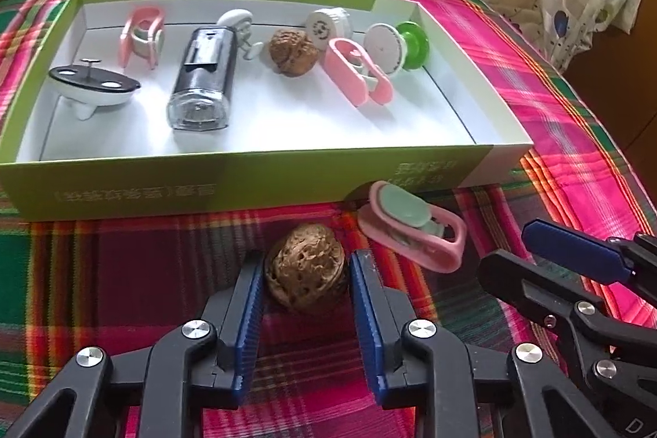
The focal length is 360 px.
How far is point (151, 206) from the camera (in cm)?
12.2
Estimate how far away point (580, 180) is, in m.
0.22
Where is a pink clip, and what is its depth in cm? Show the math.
Pixel: (347, 57)
Edges: (329, 42), (382, 104)
Apparent span = sqrt((382 - 329)**2 + (104 - 42)**2) = 82 px
Physical span ~ 4.8 cm
Depth = focal length * physical span / apparent span = 360 * 4.8 / 82 = 21.1 cm
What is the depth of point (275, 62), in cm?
20.7
